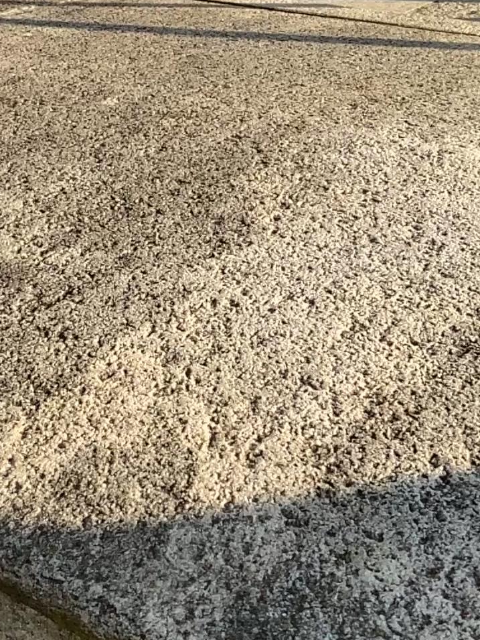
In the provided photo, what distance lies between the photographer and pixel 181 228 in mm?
958

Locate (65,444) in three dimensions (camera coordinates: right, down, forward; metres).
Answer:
(-0.11, 0.08, 0.67)

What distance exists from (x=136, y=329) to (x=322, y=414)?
0.56 ft

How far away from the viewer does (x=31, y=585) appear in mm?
580

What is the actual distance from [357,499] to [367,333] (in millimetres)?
191

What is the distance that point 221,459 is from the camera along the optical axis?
659 mm

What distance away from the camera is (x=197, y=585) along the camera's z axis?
566 millimetres

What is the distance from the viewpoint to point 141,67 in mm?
1446

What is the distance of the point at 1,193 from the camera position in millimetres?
1033

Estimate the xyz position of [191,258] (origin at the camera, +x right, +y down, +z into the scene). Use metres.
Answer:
(-0.04, -0.05, 0.90)

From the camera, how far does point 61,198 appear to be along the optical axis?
1.02 m

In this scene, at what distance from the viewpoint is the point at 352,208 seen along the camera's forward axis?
100 cm

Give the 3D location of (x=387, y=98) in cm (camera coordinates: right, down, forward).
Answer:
(18, -27, 133)

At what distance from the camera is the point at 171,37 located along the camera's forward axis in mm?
1626
